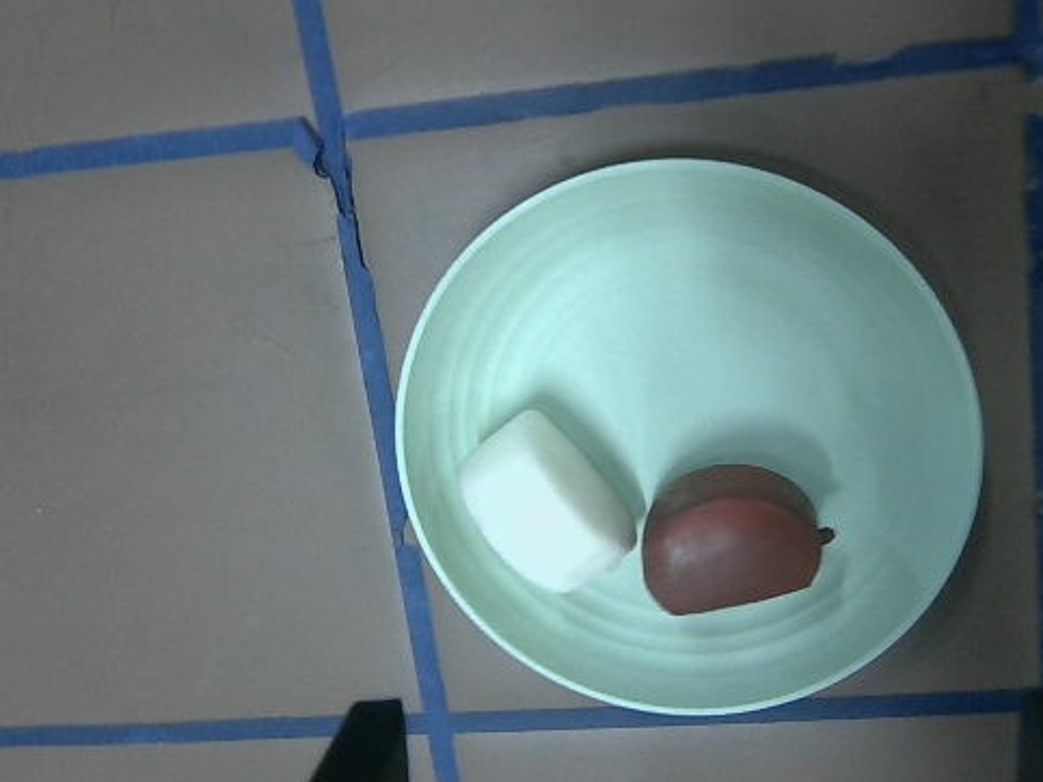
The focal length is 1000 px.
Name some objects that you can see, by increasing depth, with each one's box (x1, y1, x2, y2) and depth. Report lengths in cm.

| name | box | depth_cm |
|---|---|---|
| dark red toy fruit | [641, 464, 834, 614] | 33.2 |
| white block | [460, 410, 637, 592] | 35.2 |
| light green plate | [397, 160, 983, 713] | 35.4 |

